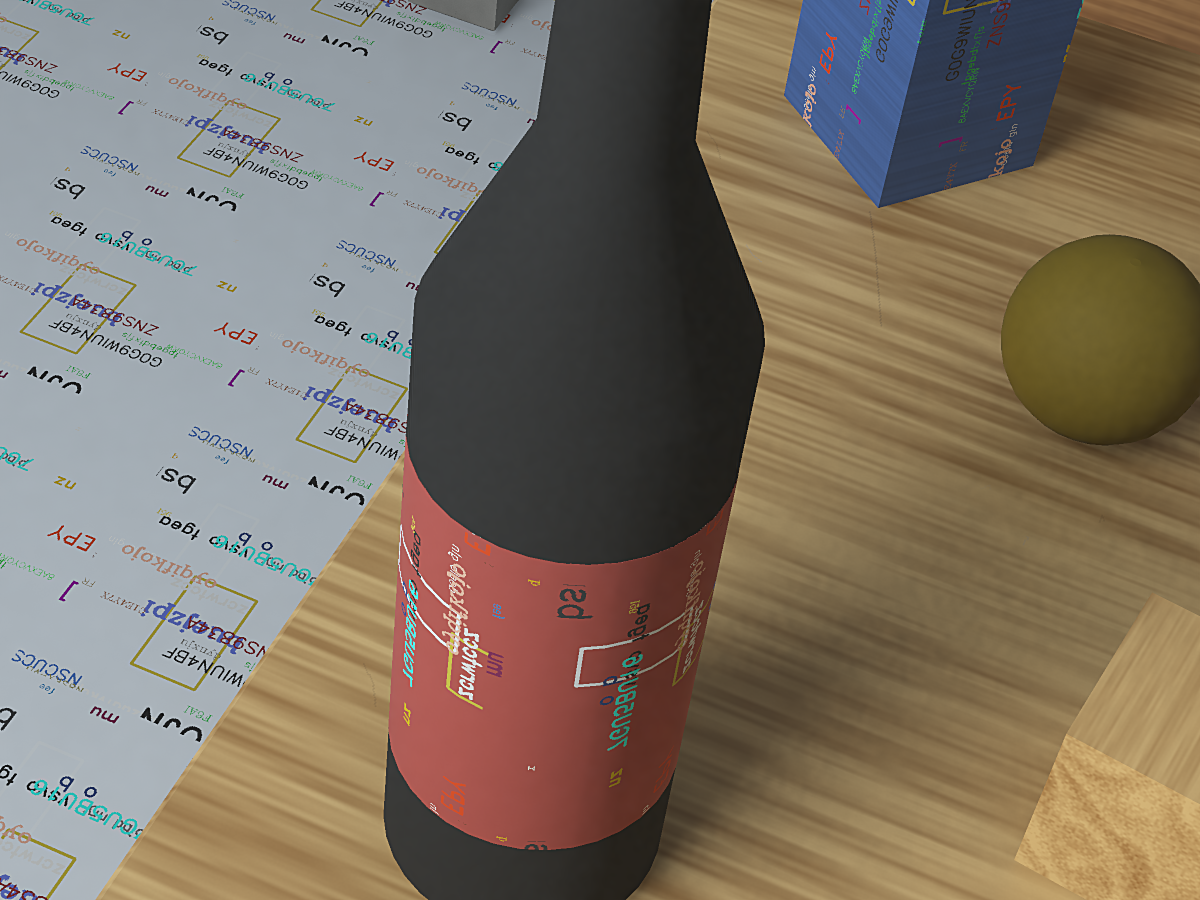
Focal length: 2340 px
The camera sees the ball at pixel x=1105, y=340 at a depth of 71.1 centimeters.
From the camera's viewpoint, the closer of the surface at x=675, y=677 and the surface at x=911, y=175 is the surface at x=675, y=677.
From the viewpoint of this photo, the surface at x=1189, y=851 is 60.3 centimeters away.
Relative to the camera, the surface at x=1113, y=805 sits at a depth of 60.8 centimeters.
The surface at x=850, y=682 is at a depth of 68.1 centimeters.
The camera is separated from the surface at x=1159, y=865 by 61.3 centimeters.
The distance between the lens and the surface at x=913, y=446 is 74.9 centimeters.
